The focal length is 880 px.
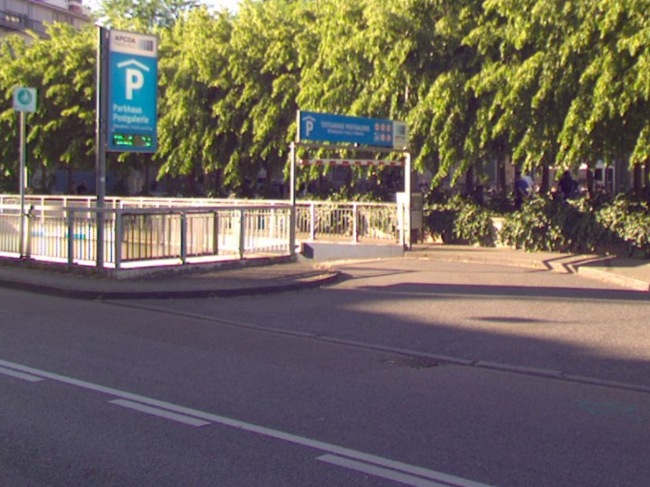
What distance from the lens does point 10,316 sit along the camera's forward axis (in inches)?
433

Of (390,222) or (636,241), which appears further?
(390,222)

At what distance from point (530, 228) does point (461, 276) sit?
4.08 meters

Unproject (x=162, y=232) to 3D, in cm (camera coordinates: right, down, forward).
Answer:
(-267, -19, 1453)

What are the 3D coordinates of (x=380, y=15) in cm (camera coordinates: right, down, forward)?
(127, -503, 1947)

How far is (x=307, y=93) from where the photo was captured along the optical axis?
2483 centimetres

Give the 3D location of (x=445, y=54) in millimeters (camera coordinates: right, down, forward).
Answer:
(2863, -4333, 20344)

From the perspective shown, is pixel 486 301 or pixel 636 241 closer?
pixel 486 301

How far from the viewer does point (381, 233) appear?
23.8 m

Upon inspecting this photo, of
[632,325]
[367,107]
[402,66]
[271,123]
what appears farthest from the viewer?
[271,123]

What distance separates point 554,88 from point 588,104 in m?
0.82

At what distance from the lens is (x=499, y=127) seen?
19767 millimetres

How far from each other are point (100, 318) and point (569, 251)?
1057 centimetres

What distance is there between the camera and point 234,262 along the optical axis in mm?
17767

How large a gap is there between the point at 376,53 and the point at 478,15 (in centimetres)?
259

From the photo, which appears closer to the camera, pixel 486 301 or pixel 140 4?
pixel 486 301

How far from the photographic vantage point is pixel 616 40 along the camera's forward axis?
16.1 m

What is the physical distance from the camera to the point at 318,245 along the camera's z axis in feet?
70.6

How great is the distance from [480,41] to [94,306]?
1059cm

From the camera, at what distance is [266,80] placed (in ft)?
89.7

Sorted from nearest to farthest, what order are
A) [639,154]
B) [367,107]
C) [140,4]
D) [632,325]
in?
[632,325] < [639,154] < [367,107] < [140,4]

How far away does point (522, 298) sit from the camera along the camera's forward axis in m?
12.1

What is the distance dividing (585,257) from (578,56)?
3870 millimetres
